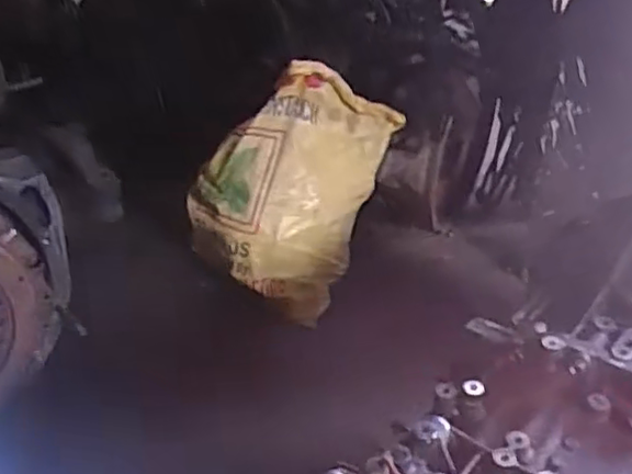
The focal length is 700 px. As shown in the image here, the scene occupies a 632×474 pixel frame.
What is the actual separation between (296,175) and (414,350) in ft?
1.986

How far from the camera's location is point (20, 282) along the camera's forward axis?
1.174m

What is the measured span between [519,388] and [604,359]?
0.111 meters

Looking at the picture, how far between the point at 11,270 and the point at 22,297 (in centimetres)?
5.5

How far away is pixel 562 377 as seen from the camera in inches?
33.34

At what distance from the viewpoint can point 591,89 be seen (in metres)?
1.599

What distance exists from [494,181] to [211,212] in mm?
926

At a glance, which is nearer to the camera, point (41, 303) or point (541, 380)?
point (541, 380)

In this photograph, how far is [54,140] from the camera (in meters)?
1.199

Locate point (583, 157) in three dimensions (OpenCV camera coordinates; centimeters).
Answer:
(63.4, -18.9, 164.6)

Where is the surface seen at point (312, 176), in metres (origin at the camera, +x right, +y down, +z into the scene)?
(-0.008, -0.136, 1.580)

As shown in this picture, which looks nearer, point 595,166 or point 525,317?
point 525,317

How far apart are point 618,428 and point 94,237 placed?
1.506m

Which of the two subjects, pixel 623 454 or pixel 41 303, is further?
pixel 41 303

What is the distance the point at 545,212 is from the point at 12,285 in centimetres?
125.5

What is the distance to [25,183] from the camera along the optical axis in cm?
118.9

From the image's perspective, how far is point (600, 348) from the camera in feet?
2.846

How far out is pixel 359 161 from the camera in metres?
1.685

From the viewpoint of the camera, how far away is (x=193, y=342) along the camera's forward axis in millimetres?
1973

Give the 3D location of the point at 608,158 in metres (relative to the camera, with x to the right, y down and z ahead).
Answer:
(0.677, -0.182, 1.602)

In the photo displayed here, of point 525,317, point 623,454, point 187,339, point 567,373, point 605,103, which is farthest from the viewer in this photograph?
point 187,339

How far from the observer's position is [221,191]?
160.2 centimetres

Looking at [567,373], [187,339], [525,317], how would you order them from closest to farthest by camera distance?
[567,373] → [525,317] → [187,339]
